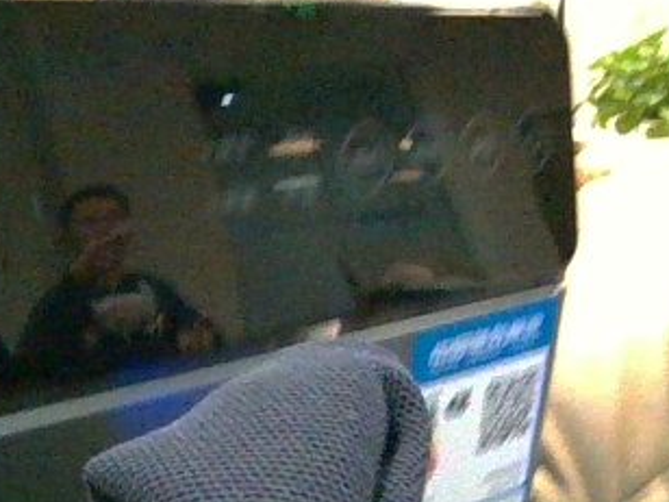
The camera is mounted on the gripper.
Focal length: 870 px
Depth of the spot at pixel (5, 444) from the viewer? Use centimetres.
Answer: ~19.6 centimeters
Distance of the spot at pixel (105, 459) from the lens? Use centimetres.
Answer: ~7.9 centimeters
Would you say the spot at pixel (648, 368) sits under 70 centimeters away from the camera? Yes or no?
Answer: yes
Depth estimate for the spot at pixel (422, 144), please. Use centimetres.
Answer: ~27.7 centimeters
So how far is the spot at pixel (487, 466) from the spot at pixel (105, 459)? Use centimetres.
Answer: ~27.8 centimeters
